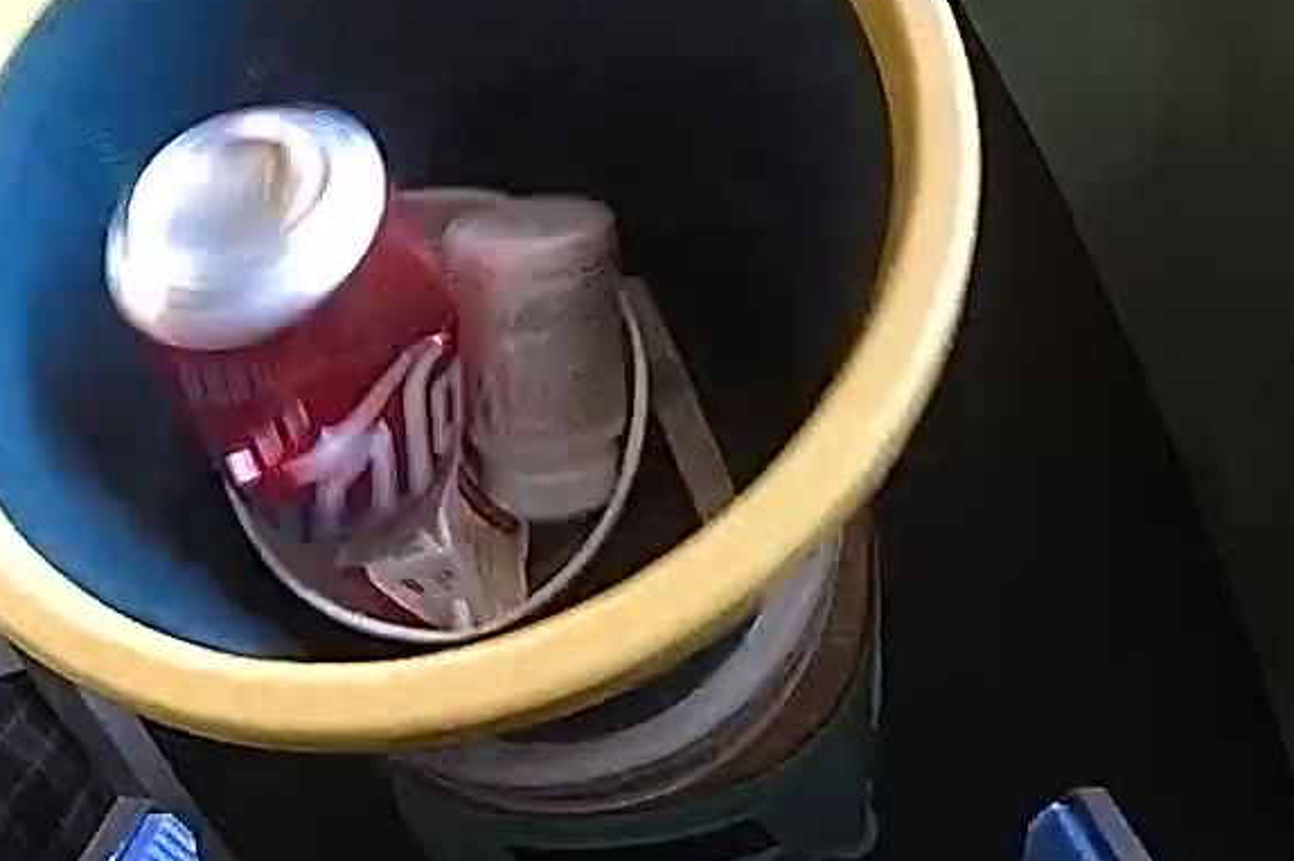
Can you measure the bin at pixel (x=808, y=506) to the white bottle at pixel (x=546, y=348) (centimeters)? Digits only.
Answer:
16.4
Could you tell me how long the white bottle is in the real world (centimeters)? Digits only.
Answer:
9.4
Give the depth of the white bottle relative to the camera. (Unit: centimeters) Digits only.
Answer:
37.9
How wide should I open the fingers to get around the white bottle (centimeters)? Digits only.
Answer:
4.8
